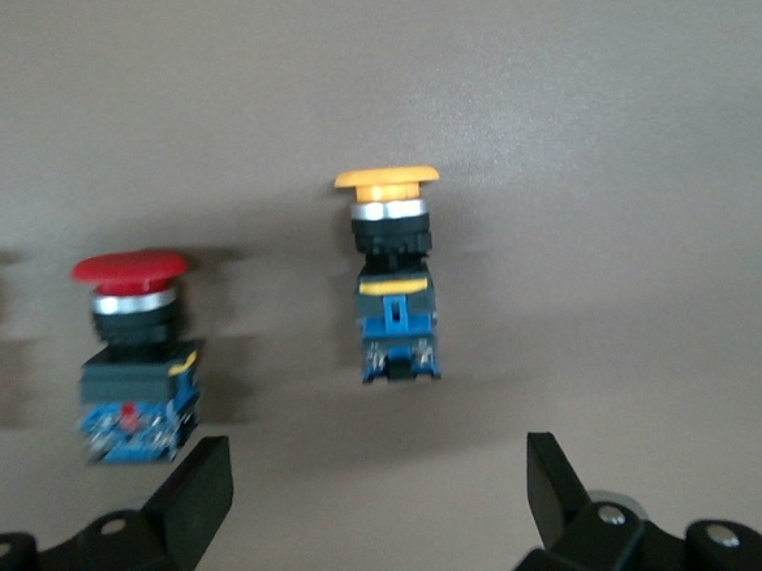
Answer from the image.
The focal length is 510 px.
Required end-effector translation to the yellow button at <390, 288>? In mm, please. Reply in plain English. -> I'd say 3 millimeters right, 47 millimeters up and 23 millimeters forward.
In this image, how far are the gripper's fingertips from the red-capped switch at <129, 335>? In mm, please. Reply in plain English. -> Distance is 103 millimeters.
